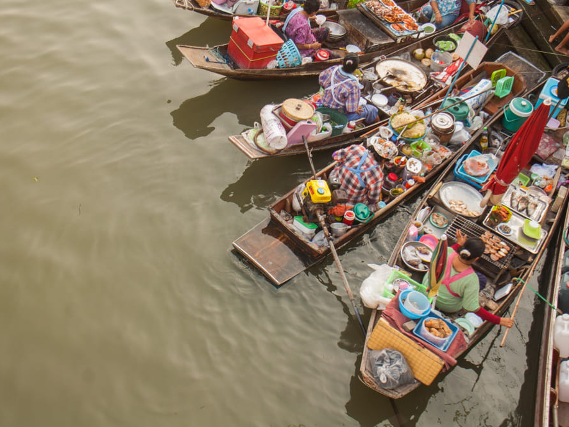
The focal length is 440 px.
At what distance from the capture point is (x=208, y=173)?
27.1ft

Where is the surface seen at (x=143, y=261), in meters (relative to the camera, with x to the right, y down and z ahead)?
(-2.24, 0.75, 6.90)

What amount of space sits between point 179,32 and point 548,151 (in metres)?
8.88

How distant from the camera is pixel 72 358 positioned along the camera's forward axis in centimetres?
586

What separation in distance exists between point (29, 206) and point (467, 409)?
751 centimetres

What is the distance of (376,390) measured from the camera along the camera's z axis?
5638mm

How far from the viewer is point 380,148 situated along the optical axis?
8.07 m

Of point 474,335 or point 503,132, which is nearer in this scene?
point 474,335

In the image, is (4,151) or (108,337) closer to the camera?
(108,337)

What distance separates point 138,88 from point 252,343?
6.28 meters

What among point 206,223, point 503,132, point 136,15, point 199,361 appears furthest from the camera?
point 136,15

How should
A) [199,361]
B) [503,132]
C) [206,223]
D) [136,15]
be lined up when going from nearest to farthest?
[199,361] → [206,223] → [503,132] → [136,15]

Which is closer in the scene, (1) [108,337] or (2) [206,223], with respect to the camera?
(1) [108,337]

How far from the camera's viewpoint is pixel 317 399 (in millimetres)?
5964

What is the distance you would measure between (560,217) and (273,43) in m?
6.38

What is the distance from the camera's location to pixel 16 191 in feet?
24.4

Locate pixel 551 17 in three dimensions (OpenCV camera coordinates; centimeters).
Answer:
(701, -516, 1157)

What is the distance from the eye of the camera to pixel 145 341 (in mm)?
6133

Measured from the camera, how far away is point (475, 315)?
6348 mm

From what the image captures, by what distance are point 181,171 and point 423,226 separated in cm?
447

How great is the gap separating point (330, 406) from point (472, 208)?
415 centimetres

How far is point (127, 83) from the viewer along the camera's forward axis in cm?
960

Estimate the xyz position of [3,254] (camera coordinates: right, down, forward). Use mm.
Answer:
(-4330, 633, 6658)
